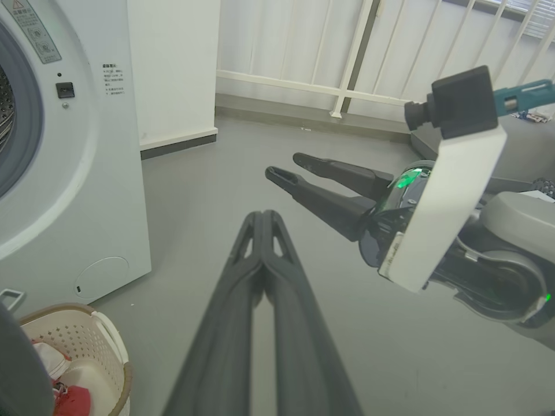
Please tell me the depth of the spot at pixel (548, 63) as seen from the camera. Give it in centimeters. Reply in plain English.
That's 165.2 cm.

I need to know: is the spot at pixel (147, 244) over 140 cm from the camera?
no

dist the spot at pixel (537, 369) to the spot at pixel (87, 206)? Give it in centimeters. Reply in plain English.
Close to 111.9 cm.

From the viewpoint of this shot, is the spot at pixel (138, 204) under 30 cm away?
no

How far is the spot at pixel (79, 114) from me, looking through this camera? Give it in centimeters. Reply in plain English.
43.4 cm.

Which is farther out, the spot at pixel (257, 115) or the spot at pixel (537, 369)? Reply in plain English.
It's the spot at pixel (257, 115).

what is distance between the spot at pixel (147, 244) and the spot at pixel (79, 114)
Give it in centimeters. Reply in plain English.
Somewhere around 33.0 cm.

What distance is the spot at pixel (87, 206) from the camera at? Give it in centimeters. Reply in plain English.
The camera is 50.2 cm from the spot at pixel (87, 206).

